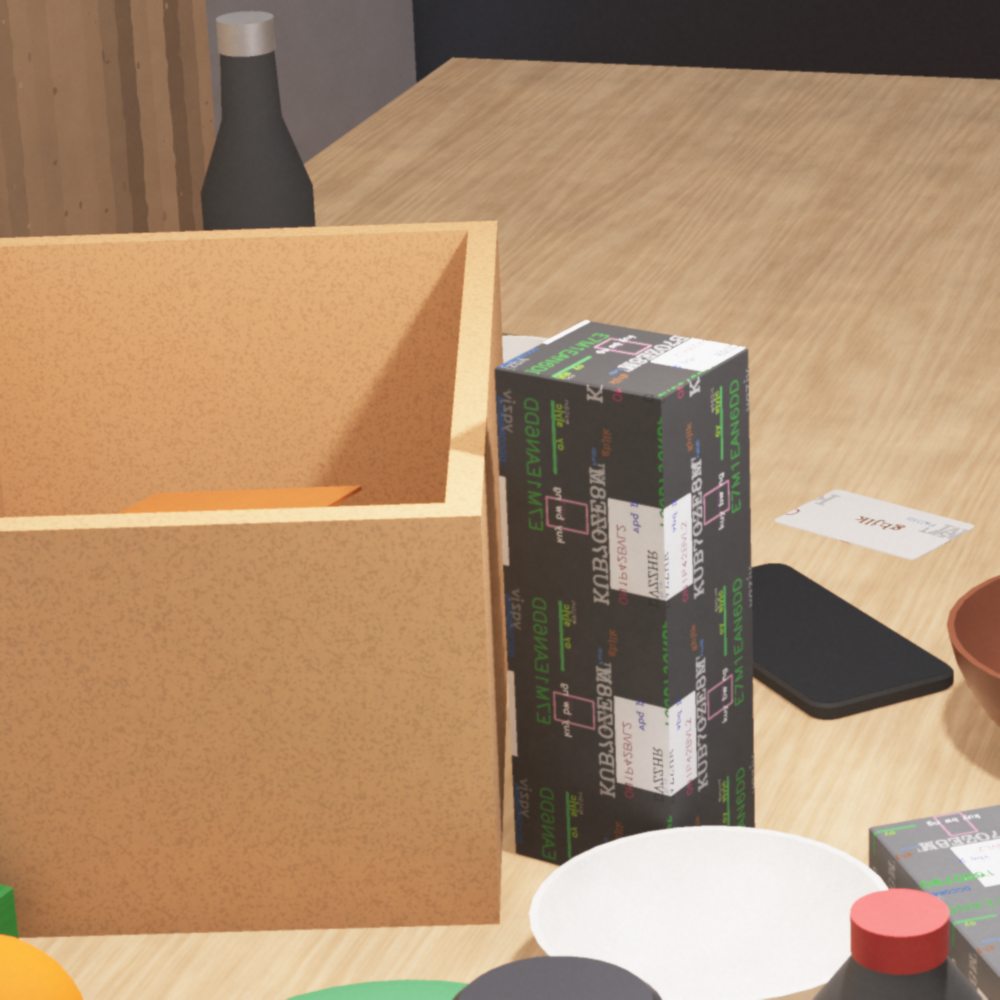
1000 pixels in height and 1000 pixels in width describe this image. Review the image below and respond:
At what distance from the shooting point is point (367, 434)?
1.581 metres

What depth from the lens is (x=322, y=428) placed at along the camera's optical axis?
1580mm

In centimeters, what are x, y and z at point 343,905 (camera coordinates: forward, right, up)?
(126.1, -6.0, -15.6)

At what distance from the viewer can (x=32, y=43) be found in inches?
93.01

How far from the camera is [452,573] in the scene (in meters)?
1.209

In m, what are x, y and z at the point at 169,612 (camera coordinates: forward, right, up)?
(1.217, -0.123, -0.042)

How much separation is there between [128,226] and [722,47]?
6.305 feet

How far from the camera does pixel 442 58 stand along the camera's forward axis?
472.3 cm

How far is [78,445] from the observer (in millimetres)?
1585

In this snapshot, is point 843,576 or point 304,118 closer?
point 843,576

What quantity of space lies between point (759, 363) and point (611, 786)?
2.060ft

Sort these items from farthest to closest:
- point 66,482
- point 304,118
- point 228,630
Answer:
point 304,118 → point 66,482 → point 228,630

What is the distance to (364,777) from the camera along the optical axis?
4.070 feet

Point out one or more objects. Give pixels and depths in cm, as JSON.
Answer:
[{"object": "card", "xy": [874, 524], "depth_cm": 162.7}, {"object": "bowl", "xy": [708, 911], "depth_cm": 125.1}]

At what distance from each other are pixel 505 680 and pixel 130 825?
0.803 feet

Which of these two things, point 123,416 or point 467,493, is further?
point 123,416

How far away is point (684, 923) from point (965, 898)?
0.380 ft

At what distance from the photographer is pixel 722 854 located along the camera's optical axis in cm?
126.1
